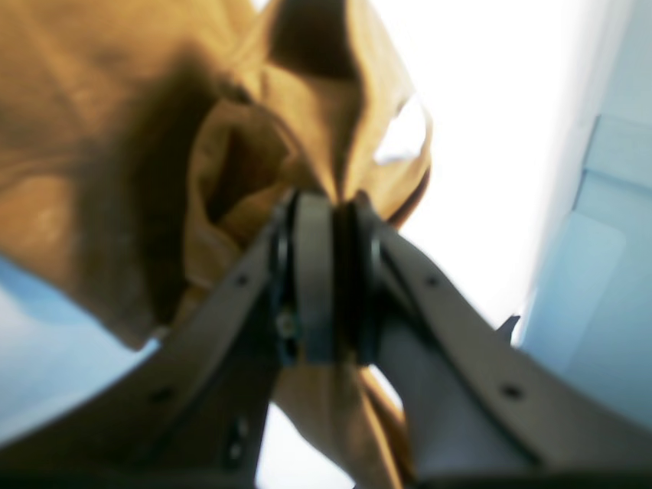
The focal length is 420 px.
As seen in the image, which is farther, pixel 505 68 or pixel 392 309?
pixel 505 68

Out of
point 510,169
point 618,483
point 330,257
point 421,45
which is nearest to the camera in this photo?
point 618,483

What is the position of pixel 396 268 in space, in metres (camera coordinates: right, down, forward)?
(0.015, 0.005, 0.087)

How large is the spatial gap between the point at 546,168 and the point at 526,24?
23.1 cm

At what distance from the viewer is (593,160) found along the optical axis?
627mm

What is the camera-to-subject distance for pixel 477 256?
0.55 m

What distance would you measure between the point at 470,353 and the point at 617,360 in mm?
954

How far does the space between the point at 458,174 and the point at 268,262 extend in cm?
37.1

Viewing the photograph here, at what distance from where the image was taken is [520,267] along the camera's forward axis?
684 millimetres

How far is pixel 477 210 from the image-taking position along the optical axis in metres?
0.49

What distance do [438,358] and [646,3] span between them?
2.073ft

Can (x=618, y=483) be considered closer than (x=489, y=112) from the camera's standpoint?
Yes

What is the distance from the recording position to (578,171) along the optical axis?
0.65 metres

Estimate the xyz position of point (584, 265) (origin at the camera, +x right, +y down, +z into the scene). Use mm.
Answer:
(465, 37, 746)

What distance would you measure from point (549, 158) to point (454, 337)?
0.58m

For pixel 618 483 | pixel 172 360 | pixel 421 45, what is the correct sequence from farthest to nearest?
pixel 421 45 → pixel 172 360 → pixel 618 483

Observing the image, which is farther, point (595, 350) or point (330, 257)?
point (595, 350)

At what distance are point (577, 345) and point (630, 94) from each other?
21.16 inches

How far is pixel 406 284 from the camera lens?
0.08 metres

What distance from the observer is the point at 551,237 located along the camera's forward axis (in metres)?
0.72

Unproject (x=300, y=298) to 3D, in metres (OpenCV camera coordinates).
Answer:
(-0.006, 0.012, 0.096)

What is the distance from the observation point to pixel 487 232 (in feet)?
1.75

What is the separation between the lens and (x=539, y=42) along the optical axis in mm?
416
